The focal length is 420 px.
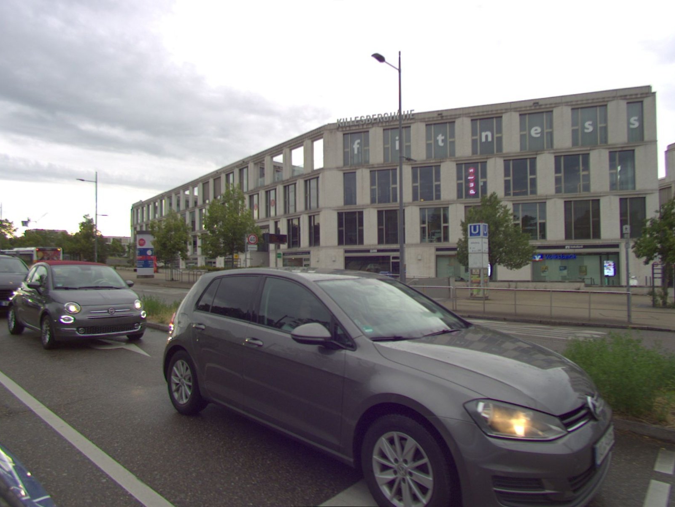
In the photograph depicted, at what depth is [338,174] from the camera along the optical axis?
43168 millimetres

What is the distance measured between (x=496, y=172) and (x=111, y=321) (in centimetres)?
3702

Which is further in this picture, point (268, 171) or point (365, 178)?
point (268, 171)

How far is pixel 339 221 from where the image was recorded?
45.3m

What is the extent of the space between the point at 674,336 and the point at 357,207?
32890 millimetres

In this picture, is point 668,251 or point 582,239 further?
point 582,239

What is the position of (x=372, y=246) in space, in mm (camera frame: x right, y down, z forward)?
(3472, -627, 41785)

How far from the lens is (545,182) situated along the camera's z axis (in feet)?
122

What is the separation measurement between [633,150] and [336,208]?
26480 millimetres

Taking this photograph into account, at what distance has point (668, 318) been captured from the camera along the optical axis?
1401 cm

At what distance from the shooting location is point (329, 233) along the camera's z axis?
142 ft

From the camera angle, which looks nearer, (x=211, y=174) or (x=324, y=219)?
(x=324, y=219)

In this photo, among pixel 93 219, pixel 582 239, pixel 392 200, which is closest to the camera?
pixel 582 239

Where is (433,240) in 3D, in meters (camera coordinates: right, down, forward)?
(9.25, -1.26, 40.60)

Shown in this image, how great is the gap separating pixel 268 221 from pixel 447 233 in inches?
844

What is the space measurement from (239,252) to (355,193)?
20.8m

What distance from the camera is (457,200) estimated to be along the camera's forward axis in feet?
130

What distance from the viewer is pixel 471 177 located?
39.5 meters

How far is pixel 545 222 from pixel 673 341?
2979 cm

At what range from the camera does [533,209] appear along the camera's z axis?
38.6 m

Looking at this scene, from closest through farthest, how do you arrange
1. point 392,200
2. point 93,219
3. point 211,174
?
point 392,200 < point 93,219 < point 211,174

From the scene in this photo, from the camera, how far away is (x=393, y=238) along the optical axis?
137ft

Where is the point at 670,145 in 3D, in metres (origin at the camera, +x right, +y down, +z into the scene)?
(41.45, -13.08, 51.99)
